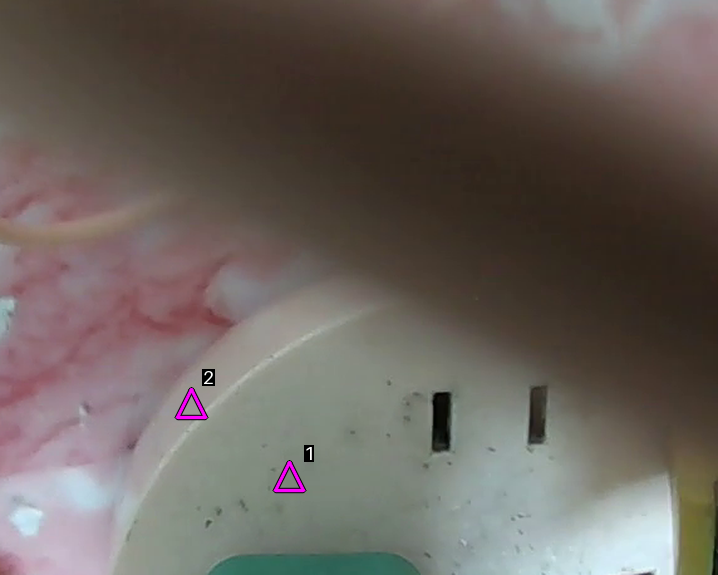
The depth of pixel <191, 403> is ten centimetres.
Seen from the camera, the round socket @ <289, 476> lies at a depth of ten centimetres.
